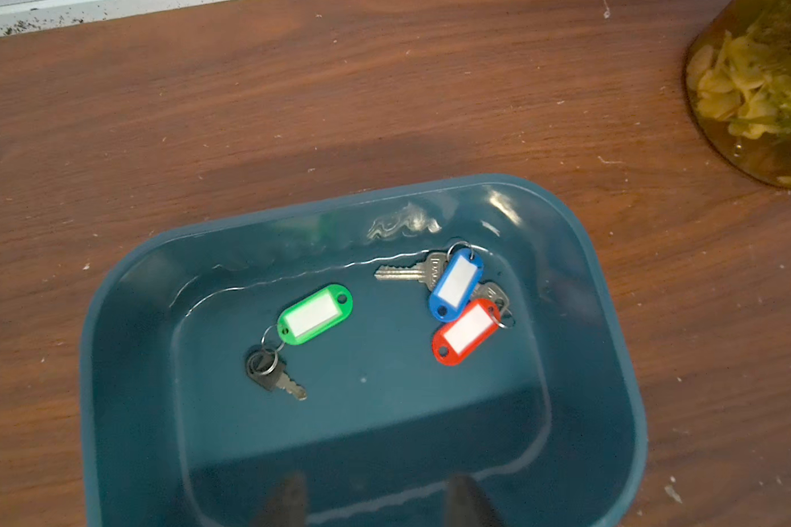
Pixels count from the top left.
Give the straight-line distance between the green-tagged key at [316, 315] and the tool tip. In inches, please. My estimate: 5.5 inches.
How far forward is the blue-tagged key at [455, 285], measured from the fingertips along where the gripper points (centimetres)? It's 14.6 centimetres.
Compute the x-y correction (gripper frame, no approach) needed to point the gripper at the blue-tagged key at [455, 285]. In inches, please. Move the gripper 2.2 inches right and 1.3 inches down.
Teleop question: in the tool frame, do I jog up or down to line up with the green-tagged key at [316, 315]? Shift down.
